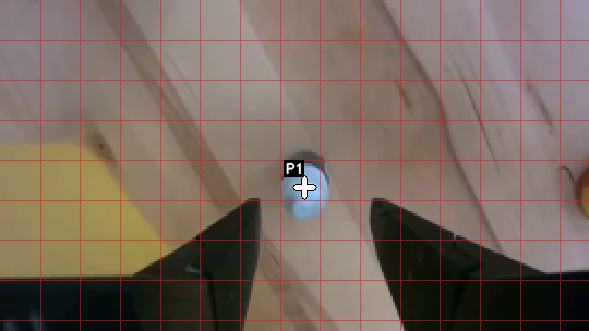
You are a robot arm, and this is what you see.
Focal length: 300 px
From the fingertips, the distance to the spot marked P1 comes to 1.8 cm.
